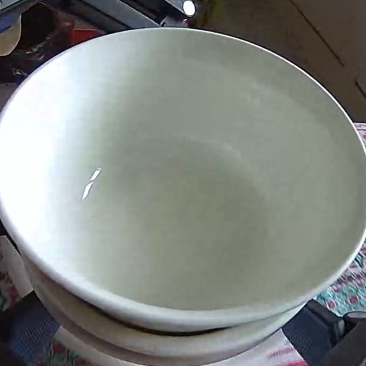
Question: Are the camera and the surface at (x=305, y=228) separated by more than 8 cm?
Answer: yes

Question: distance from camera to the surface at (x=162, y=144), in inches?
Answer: 6 in

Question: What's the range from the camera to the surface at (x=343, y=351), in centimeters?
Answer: 8 cm

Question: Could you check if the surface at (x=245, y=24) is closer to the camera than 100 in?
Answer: yes

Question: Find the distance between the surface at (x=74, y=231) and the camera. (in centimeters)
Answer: 13 cm

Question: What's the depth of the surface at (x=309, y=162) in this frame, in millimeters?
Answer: 132 mm

